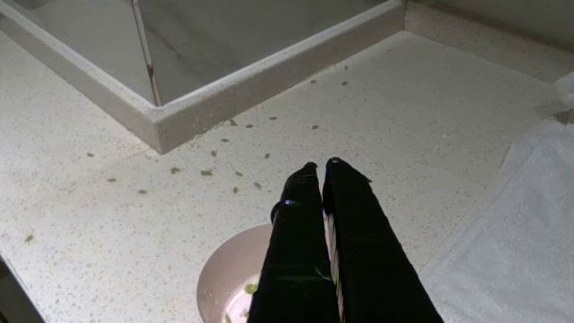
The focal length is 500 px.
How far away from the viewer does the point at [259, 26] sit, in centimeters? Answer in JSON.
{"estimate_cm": 56.1}
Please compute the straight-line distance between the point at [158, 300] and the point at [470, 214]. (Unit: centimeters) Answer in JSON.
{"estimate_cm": 27.3}
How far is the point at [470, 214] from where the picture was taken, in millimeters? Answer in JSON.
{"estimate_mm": 433}
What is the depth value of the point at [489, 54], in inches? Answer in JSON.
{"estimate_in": 25.8}
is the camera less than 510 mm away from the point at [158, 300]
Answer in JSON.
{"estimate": true}
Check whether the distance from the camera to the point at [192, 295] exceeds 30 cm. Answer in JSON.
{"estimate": true}
